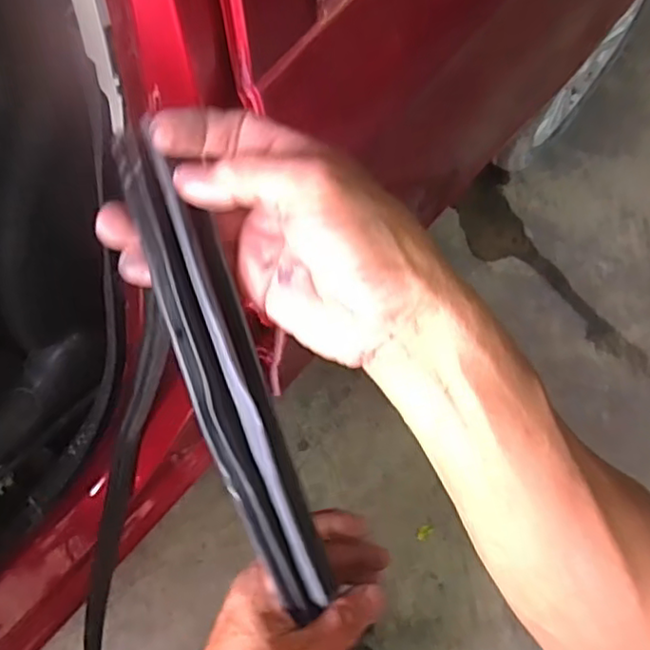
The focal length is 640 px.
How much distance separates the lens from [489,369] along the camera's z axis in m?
0.28

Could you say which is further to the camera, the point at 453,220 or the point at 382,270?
the point at 453,220

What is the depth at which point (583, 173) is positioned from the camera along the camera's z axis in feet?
5.52

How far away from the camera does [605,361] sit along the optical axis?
149.7 centimetres

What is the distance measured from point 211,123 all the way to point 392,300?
0.13m

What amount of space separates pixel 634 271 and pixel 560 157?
355 mm

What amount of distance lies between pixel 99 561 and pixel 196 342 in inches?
32.62

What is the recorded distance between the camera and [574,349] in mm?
1507

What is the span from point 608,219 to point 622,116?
0.33 m

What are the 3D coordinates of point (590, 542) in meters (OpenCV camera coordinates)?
(0.117, 0.096, 0.284)

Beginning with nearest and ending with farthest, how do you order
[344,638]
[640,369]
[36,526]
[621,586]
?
[621,586] < [344,638] < [36,526] < [640,369]

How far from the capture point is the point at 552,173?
66.40 inches

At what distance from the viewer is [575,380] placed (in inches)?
58.73

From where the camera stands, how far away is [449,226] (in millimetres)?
1583

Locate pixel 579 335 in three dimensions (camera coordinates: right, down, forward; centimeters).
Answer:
(60.1, 2.6, 151.7)

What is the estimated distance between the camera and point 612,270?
5.228 feet

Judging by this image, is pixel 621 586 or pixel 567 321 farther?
pixel 567 321

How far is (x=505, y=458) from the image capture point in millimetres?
285

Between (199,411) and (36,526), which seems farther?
(36,526)

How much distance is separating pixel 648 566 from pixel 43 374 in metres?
0.81

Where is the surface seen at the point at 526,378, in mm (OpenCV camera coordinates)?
(90, 24, 287)

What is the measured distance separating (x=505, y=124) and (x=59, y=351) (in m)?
0.89

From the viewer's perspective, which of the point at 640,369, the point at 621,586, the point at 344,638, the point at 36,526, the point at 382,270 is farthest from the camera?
the point at 640,369
